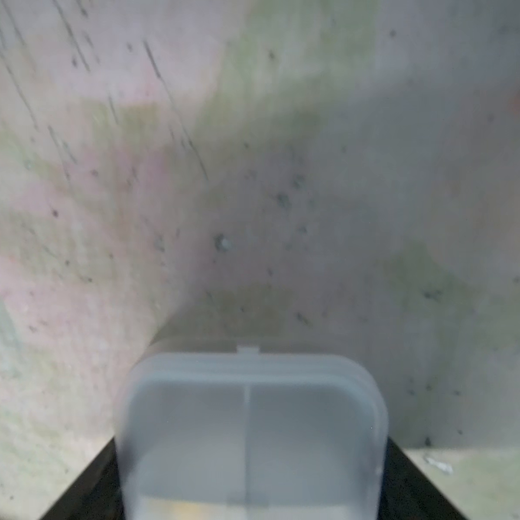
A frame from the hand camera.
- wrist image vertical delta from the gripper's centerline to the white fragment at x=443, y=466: Down 12 millimetres
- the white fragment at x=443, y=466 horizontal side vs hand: Right
